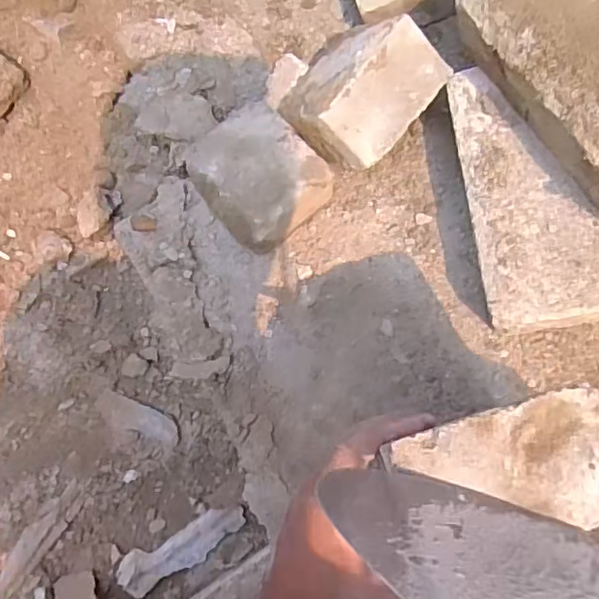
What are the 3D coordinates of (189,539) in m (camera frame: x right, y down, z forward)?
(-0.098, 0.213, 0.536)

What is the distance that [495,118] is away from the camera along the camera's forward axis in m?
0.465

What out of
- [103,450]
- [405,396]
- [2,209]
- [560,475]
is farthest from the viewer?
[2,209]

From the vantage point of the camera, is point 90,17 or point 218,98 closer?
point 218,98

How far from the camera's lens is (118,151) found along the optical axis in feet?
2.116

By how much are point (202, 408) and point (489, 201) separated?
31.7 centimetres

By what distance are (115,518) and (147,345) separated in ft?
0.528

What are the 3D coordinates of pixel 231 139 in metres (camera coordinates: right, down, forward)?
(-0.059, -0.138, 0.514)

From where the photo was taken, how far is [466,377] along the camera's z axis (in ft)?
1.631

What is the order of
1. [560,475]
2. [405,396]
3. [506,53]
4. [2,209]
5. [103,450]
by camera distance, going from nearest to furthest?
[560,475] < [506,53] < [405,396] < [103,450] < [2,209]

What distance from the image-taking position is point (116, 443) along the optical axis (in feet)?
1.852

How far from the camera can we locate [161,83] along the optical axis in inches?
23.51

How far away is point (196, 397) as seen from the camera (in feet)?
1.894

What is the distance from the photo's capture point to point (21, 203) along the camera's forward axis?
636mm

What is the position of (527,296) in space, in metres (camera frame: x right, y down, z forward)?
(0.164, -0.002, 0.438)

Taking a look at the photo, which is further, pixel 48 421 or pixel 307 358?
pixel 48 421

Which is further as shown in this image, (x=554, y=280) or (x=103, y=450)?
(x=103, y=450)

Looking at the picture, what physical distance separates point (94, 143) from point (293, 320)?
0.318 m

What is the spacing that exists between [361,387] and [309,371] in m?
0.046

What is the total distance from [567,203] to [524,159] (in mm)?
46

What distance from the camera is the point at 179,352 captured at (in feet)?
1.694

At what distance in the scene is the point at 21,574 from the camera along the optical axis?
52.8cm

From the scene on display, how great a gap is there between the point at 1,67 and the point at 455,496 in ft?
2.040
